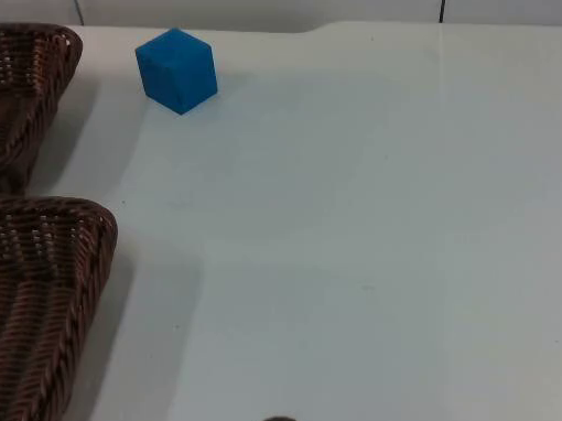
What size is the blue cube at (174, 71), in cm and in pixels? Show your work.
True size ≈ 7.3 cm
Edges: (144, 88), (211, 52)
Size in pixels = √((211 − 144)² + (88 − 52)²) = 76 px
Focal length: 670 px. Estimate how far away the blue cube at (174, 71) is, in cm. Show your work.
Depth = focal length × true size / size in pixels = 670 × 7.3 / 76 = 64.4 cm
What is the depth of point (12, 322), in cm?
46.0
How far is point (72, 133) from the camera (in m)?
0.61
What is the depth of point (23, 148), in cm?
50.0
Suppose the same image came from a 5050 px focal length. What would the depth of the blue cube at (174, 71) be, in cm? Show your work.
Depth = focal length × true size / size in pixels = 5050 × 7.3 / 76 = 485.1 cm
